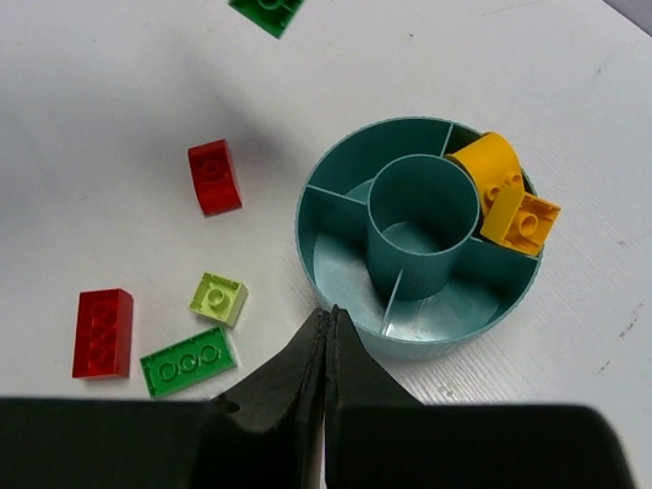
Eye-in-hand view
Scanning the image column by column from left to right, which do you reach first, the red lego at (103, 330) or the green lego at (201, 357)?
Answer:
the red lego
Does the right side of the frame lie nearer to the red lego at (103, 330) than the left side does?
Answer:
no
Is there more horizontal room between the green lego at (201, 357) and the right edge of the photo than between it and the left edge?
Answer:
yes
